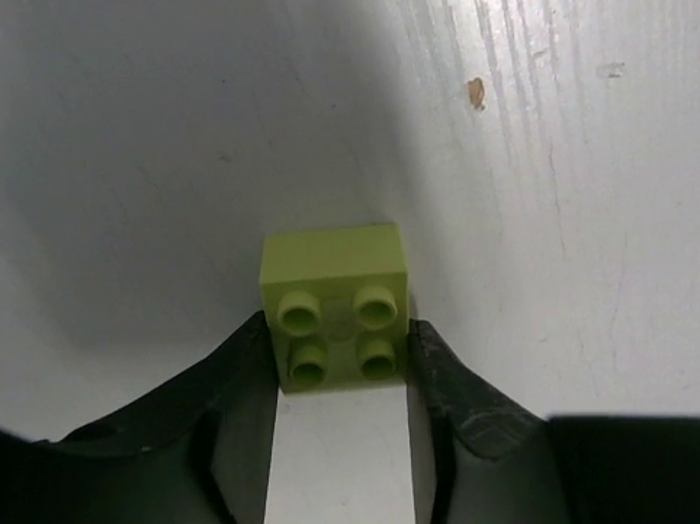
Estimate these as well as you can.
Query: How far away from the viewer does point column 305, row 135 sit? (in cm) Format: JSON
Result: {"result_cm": 12.1}
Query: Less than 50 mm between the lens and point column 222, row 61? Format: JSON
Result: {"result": false}
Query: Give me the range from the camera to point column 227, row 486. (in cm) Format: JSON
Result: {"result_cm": 8.8}
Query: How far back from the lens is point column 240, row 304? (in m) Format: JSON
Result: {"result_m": 0.146}
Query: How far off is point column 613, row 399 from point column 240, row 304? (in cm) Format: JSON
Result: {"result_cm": 12.1}
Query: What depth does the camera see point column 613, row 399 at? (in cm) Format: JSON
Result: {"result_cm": 17.8}
